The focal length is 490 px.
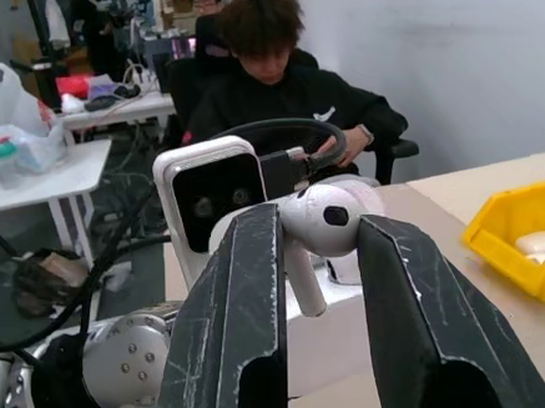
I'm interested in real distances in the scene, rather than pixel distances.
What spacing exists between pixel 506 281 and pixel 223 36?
2.754 feet

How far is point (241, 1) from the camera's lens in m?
1.091

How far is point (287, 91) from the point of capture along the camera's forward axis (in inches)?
46.82

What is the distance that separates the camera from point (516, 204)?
1.765 feet

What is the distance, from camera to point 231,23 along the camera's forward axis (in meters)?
1.089

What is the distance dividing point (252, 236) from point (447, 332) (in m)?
0.033

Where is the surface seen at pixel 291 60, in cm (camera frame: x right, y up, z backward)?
(4.7, 35.8, -122.4)

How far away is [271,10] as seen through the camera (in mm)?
1066

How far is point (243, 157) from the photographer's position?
0.730 feet

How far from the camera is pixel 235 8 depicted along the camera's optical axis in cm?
108.8

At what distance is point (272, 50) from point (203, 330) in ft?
3.578

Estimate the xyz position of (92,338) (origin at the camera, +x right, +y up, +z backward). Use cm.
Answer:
(-10.9, -8.2, -30.3)

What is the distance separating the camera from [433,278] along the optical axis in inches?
2.75

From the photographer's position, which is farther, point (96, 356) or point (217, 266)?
point (96, 356)

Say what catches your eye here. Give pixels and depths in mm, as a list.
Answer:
- white earbud (316, 225): 99 mm

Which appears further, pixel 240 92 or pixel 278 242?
pixel 240 92

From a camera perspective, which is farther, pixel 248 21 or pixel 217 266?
pixel 248 21

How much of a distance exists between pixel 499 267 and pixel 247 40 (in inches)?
30.72
